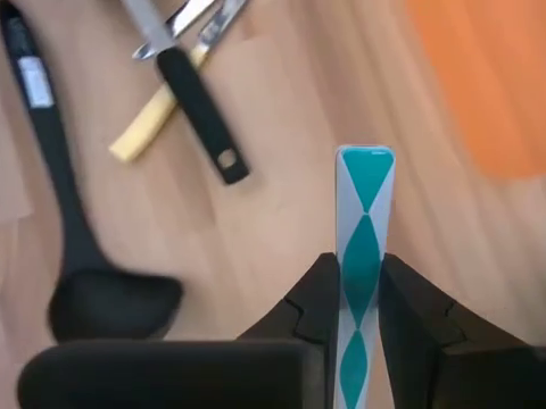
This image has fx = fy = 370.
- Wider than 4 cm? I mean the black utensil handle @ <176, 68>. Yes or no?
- no
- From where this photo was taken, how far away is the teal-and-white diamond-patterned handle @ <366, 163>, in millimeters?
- 90 mm.
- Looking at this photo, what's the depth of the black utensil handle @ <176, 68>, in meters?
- Around 0.278 m.
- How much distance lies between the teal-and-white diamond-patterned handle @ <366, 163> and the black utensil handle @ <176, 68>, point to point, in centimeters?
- Looks like 24.5 cm.
